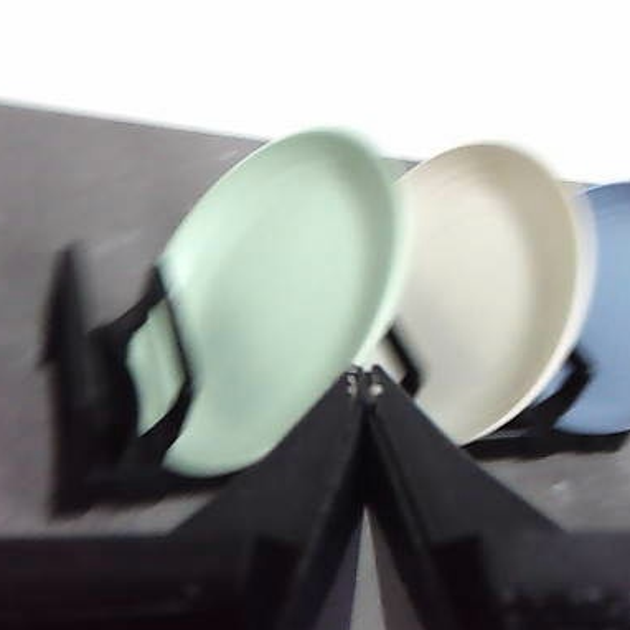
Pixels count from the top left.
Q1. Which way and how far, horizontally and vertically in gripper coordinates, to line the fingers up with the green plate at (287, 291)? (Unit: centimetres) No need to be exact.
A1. 4 cm left and 11 cm down

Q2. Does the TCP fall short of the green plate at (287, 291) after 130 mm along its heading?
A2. Yes

